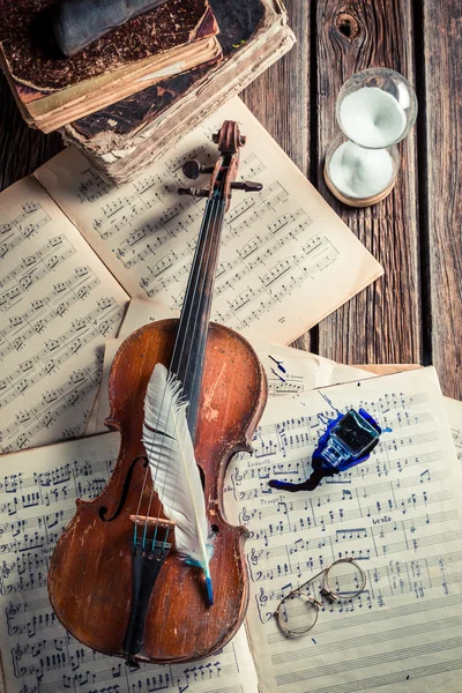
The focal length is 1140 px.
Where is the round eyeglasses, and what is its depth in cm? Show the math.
Position in the image: (308, 606)
Edge pixels: (278, 626), (360, 566)
Size in the image = √((360 - 278)² + (626 - 566)²) = 102 px
True size ≈ 10.9 cm
Depth = focal length × true size / size in the image = 1140 × 10.9 / 102 = 121.8 cm
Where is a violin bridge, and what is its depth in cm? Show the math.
Position in the image: (153, 521)
Edge pixels: (129, 516), (174, 524)
Size in the image = √((174 - 129)² + (524 - 516)²) = 46 px
True size ≈ 4.4 cm
Depth = focal length × true size / size in the image = 1140 × 4.4 / 46 = 109.0 cm
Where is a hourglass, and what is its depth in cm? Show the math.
Position in the image: (369, 135)
Edge pixels: (351, 206), (387, 68)
Size in the image = √((387 - 351)² + (206 - 68)²) = 143 px
True size ≈ 15.8 cm
Depth = focal length × true size / size in the image = 1140 × 15.8 / 143 = 126.0 cm
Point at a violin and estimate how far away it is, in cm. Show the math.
Position in the image: (136, 500)
Edge pixels: (132, 662), (233, 126)
Size in the image = √((233 - 132)² + (662 - 126)²) = 545 px
True size ≈ 53.8 cm
Depth = focal length × true size / size in the image = 1140 × 53.8 / 545 = 112.5 cm
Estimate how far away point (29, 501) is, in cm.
125.8
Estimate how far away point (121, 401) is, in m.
1.172
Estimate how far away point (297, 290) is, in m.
1.313
